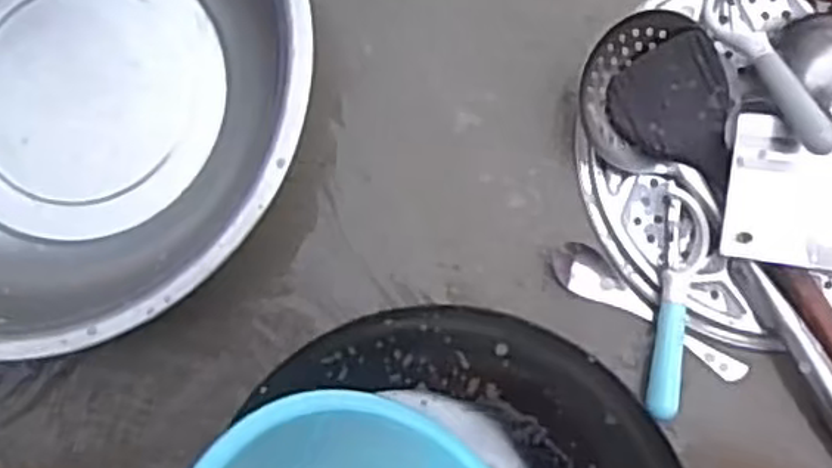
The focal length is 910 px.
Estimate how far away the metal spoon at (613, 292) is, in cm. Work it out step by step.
Edge pixels: (553, 249), (729, 382)
Real size parallel to the image plane ≈ 15.9 cm
Size in pixels = √((729 - 553)² + (382 - 249)²) = 221 px
Depth = focal length × real size / size in pixels = 910 × 15.9 / 221 = 65.5 cm
